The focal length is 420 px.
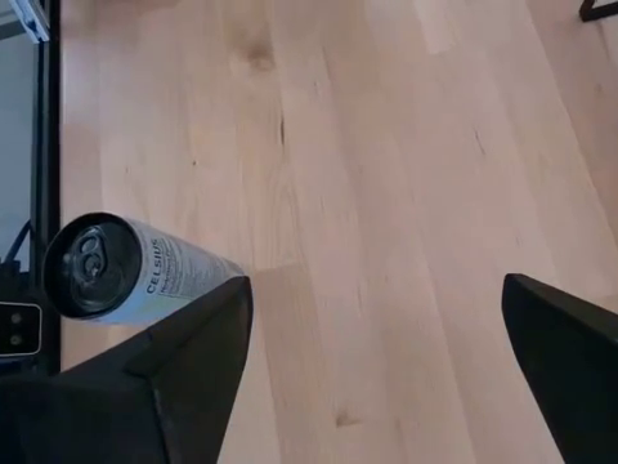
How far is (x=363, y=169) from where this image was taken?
1.175 ft

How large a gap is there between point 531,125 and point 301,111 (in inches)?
7.81

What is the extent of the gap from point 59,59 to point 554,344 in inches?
21.67

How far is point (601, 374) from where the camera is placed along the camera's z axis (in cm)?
6.9

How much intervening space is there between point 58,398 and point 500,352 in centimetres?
31.4

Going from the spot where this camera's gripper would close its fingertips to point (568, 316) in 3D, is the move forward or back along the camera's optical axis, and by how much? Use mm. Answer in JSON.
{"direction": "back", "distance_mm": 30}

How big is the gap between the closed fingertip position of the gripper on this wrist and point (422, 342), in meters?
0.226

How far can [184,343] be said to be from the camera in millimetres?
71

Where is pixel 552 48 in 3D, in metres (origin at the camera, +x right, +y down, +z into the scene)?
(0.211, -0.159, 0.347)

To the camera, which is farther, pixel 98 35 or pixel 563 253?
pixel 98 35

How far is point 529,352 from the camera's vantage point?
9.1 cm

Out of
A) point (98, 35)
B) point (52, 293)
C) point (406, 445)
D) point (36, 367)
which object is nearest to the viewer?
point (52, 293)

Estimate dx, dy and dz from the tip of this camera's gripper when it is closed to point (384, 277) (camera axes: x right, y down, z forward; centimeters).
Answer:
(4.3, 1.8, 22.4)

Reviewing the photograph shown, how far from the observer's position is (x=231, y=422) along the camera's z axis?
33.2 centimetres

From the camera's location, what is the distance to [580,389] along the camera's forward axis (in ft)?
0.244

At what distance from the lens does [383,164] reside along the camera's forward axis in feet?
1.167

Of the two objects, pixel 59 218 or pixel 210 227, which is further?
pixel 59 218

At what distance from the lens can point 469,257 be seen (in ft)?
1.053

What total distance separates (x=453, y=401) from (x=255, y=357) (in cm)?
15.6

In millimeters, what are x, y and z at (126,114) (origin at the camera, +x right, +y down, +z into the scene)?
(-181, -118, 431)

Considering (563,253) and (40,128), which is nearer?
(563,253)

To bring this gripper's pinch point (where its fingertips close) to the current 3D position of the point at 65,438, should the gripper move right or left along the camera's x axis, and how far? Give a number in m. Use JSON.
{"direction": "left", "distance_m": 0.043}

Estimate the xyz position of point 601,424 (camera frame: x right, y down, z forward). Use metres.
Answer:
(0.051, 0.034, 0.069)

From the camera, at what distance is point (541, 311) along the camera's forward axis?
0.280ft

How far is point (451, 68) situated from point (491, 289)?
196 millimetres

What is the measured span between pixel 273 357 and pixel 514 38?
343mm

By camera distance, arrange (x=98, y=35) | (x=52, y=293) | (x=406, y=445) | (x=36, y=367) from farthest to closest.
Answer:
(x=98, y=35), (x=36, y=367), (x=406, y=445), (x=52, y=293)
